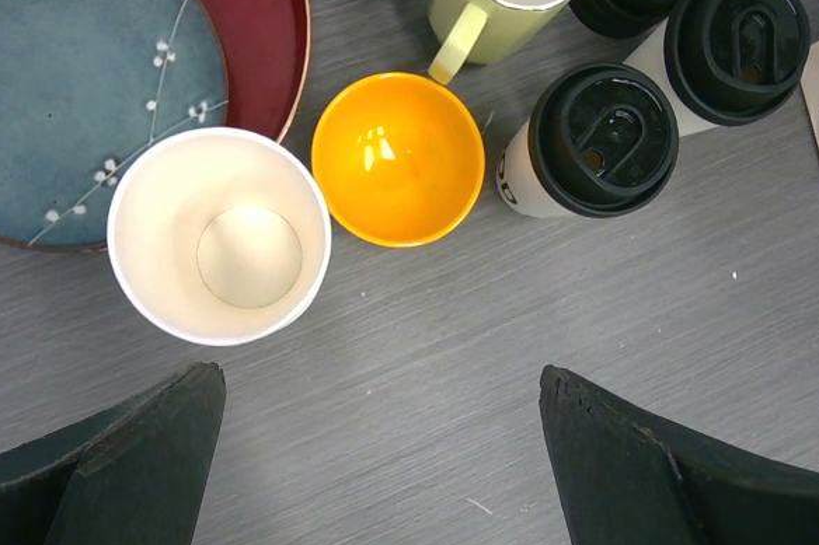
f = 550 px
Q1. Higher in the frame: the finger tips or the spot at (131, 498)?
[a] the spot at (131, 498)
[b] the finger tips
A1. [b]

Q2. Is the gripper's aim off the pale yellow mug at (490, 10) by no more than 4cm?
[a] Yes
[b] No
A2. [b]

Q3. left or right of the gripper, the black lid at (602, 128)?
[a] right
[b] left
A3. [a]

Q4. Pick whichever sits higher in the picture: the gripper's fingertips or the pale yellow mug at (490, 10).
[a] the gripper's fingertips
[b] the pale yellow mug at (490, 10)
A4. [b]

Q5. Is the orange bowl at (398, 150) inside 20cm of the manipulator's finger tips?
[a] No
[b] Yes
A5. [a]

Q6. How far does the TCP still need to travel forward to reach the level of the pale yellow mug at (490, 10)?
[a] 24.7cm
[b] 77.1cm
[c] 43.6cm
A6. [a]

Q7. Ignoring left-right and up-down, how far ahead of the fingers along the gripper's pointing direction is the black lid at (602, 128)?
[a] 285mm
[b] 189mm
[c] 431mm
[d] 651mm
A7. [b]

